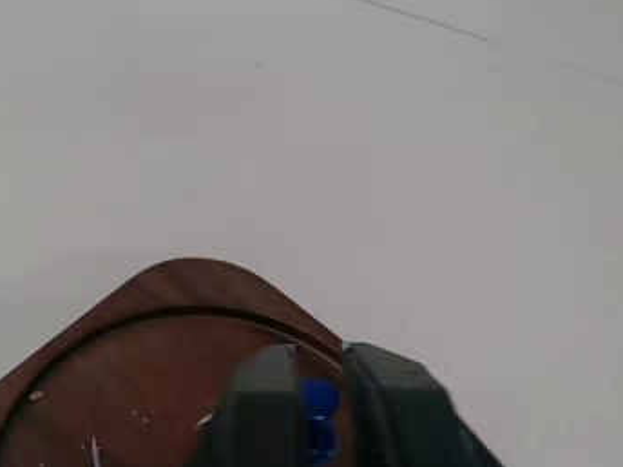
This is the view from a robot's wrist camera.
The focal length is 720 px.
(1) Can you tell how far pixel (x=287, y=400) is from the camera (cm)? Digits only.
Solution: 8
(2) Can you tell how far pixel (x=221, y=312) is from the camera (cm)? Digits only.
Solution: 15
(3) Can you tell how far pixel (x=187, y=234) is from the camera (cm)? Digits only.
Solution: 18
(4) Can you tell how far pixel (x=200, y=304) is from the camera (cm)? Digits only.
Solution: 15
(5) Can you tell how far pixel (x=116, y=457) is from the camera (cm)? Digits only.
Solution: 12
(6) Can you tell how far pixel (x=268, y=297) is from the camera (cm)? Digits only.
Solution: 16
